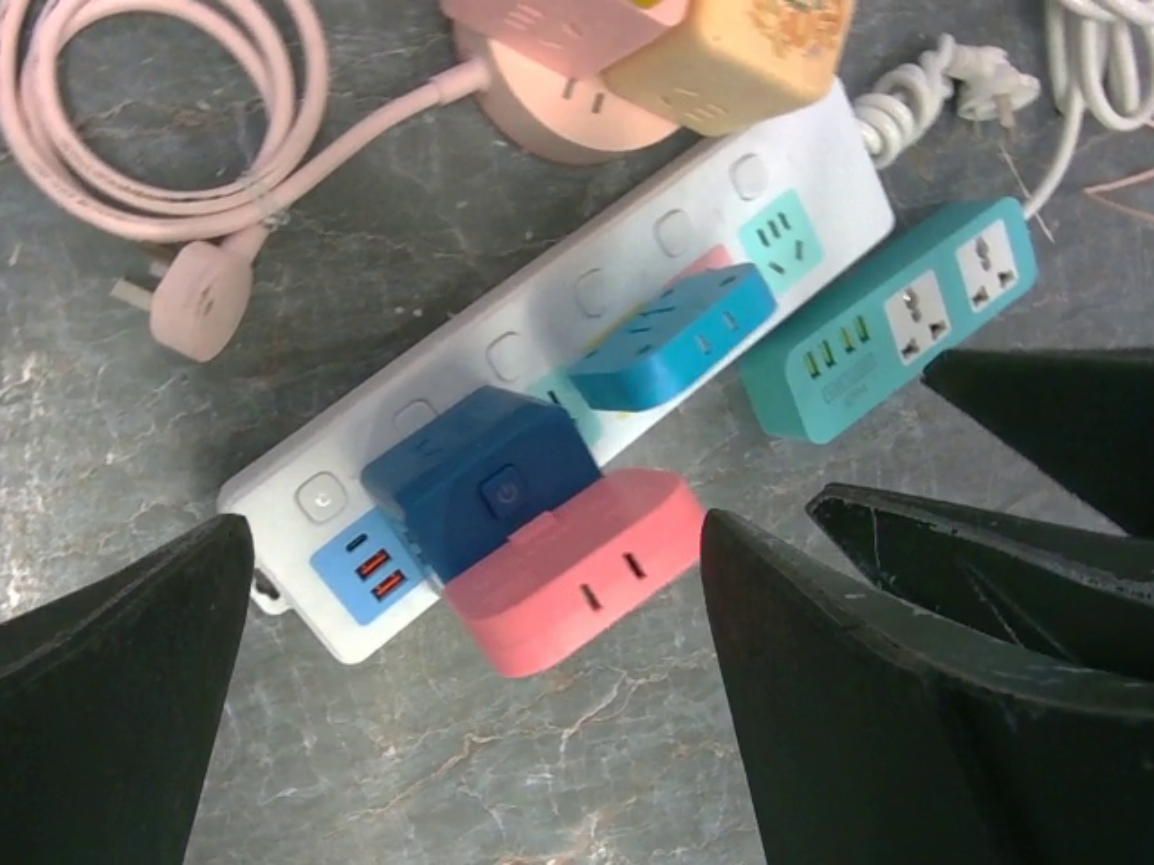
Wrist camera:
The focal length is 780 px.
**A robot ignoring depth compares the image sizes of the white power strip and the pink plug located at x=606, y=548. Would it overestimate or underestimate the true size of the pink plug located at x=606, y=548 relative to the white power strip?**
Overestimate.

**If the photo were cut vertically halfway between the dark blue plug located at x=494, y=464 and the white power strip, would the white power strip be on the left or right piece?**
Right.

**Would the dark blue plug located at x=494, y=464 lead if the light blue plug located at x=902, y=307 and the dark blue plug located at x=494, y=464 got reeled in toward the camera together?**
Yes.

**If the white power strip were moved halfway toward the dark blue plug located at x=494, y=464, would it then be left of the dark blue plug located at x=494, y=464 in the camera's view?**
No.

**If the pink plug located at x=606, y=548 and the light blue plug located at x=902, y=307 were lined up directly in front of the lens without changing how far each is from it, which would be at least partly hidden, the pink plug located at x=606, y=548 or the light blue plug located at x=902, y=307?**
The light blue plug.

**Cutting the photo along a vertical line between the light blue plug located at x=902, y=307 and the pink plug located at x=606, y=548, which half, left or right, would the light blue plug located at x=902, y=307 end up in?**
Right.

